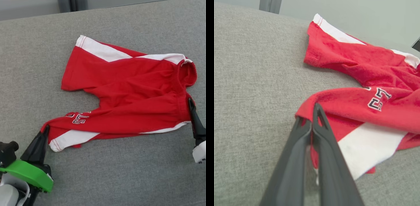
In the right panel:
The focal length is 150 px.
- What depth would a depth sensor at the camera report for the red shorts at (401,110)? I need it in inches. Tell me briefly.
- The red shorts at (401,110) sits about 6.8 in away.
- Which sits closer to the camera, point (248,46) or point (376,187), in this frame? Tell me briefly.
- Going with point (376,187).
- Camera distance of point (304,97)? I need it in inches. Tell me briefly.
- 6.3 in.
